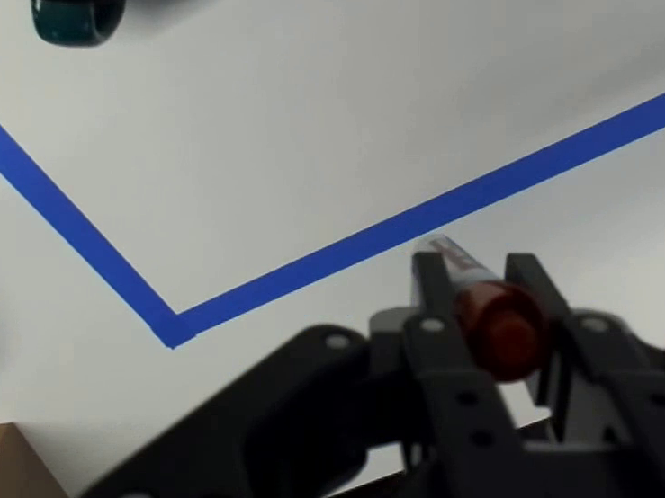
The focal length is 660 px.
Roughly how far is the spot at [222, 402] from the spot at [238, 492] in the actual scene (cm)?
1.9 cm
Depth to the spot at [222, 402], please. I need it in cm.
10.5 cm
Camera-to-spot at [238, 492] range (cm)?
8.9 cm
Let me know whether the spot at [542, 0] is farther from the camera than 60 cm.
no
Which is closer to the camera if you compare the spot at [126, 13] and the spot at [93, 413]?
the spot at [126, 13]
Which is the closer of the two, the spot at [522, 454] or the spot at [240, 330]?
the spot at [522, 454]
